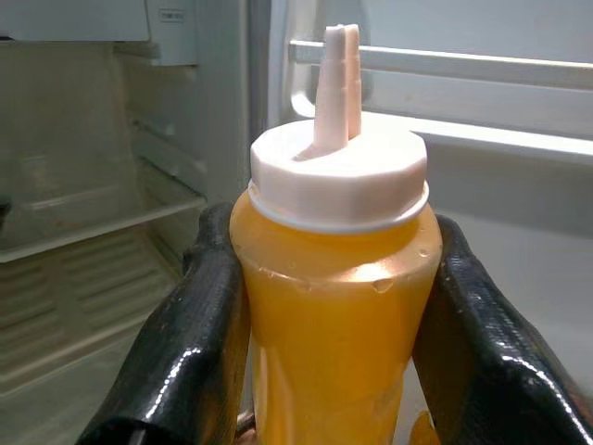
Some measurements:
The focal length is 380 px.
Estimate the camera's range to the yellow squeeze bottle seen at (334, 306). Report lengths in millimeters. 62 millimeters.
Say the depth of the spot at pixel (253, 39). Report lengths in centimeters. 33.9 centimeters.
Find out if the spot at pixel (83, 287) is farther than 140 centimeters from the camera No.
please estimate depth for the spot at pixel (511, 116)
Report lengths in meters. 0.226 meters.
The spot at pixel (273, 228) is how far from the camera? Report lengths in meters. 0.068 meters.
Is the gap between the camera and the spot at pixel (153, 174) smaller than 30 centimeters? No.
